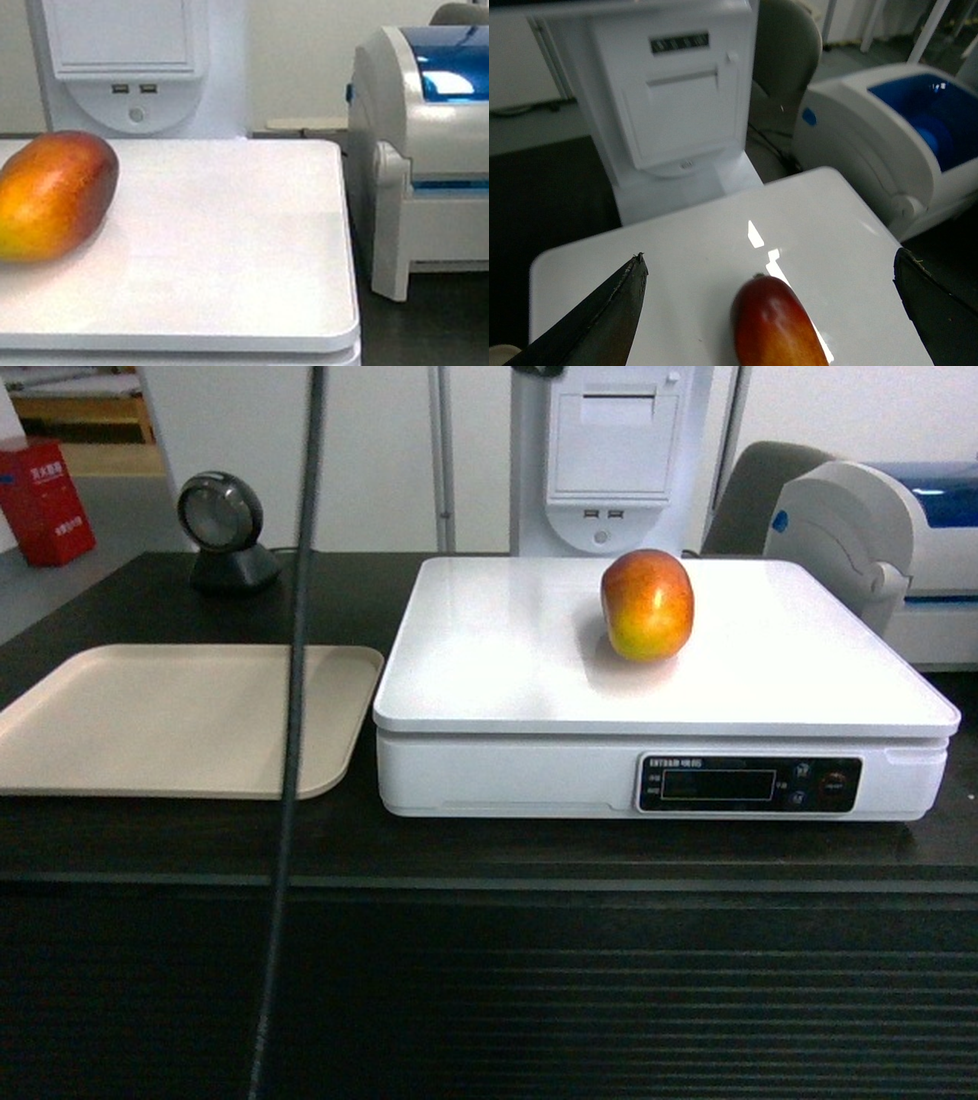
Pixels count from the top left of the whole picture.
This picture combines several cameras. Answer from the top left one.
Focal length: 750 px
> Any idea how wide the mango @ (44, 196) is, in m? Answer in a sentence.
A grasp on the mango @ (44, 196) requires a jaw opening of about 0.060 m.
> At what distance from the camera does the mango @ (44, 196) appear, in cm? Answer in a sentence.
From where the picture was taken, the mango @ (44, 196) is about 39.6 cm away.
